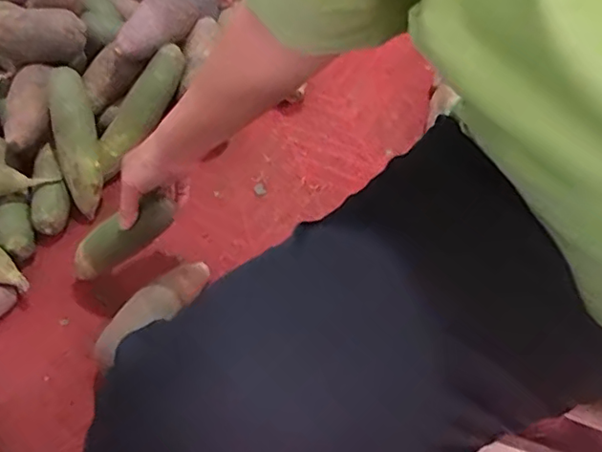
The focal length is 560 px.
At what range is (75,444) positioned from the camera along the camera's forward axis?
0.628 m

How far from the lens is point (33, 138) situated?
76.8 centimetres

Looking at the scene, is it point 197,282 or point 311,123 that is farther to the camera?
point 311,123

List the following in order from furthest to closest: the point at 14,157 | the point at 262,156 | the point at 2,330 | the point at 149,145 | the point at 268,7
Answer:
the point at 262,156 → the point at 14,157 → the point at 2,330 → the point at 149,145 → the point at 268,7

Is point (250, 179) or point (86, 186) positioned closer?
point (86, 186)

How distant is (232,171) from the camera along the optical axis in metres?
0.836

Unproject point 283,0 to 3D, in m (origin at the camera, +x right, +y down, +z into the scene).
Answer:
(-0.013, -0.149, 0.376)

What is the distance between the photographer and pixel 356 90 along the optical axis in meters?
0.919

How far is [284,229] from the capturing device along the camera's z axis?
2.572 ft

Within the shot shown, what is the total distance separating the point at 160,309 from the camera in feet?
2.103

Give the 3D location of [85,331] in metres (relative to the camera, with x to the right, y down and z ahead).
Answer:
(-0.267, 0.130, 0.667)

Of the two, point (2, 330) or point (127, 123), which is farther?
point (127, 123)

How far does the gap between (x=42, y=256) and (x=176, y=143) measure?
1.058ft

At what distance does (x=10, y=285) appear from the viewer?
0.678 meters

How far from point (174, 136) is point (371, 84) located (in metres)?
0.477

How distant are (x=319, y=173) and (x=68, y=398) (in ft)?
1.519

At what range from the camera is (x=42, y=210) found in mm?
731

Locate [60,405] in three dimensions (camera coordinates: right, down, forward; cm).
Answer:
(-28.7, 21.5, 63.8)

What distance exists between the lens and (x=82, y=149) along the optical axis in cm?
74.9

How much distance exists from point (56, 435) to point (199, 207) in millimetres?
342

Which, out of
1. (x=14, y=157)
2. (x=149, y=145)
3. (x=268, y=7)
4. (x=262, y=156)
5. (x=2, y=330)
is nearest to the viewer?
(x=268, y=7)

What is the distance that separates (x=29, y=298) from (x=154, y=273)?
0.166m

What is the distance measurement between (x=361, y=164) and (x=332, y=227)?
23.77 inches
